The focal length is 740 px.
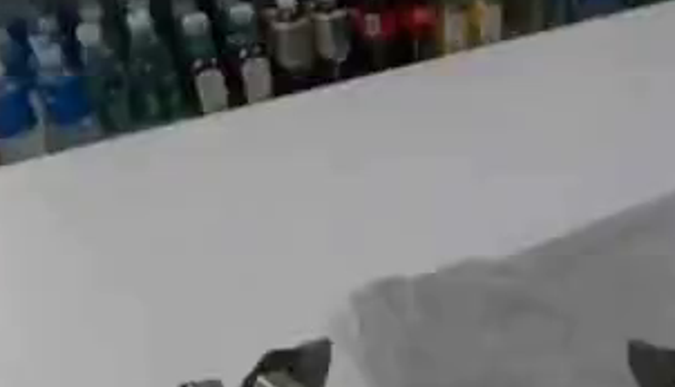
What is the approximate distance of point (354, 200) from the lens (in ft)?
1.159

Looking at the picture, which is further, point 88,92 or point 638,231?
point 88,92

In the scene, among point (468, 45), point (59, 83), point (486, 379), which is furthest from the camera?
point (468, 45)

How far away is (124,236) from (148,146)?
0.079 metres

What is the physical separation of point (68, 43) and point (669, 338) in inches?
42.89

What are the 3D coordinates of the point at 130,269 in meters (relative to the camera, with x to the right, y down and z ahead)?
(-0.087, 0.032, 0.333)

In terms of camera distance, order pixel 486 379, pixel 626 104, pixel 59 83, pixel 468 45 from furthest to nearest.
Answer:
pixel 468 45 > pixel 59 83 > pixel 626 104 > pixel 486 379

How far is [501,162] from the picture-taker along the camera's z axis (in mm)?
362

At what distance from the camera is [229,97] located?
4.048 ft

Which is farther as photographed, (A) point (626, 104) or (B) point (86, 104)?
(B) point (86, 104)

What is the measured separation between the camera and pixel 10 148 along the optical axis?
1.164m

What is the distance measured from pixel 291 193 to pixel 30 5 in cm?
105.6

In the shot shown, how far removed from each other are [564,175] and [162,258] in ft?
0.619

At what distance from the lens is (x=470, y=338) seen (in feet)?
0.891

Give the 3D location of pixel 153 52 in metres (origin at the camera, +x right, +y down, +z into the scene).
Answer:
(-0.271, -0.212, 1.146)

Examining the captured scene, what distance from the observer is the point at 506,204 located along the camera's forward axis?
1.097ft

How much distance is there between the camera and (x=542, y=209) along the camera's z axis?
0.328 m

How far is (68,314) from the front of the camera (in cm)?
31.4

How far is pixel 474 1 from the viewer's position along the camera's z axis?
127.0 centimetres

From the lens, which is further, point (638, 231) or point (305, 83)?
point (305, 83)

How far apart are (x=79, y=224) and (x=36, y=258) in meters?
0.025

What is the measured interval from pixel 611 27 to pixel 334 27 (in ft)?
2.495

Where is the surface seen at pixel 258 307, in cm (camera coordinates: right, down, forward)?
(-3.0, 4.5, 30.2)
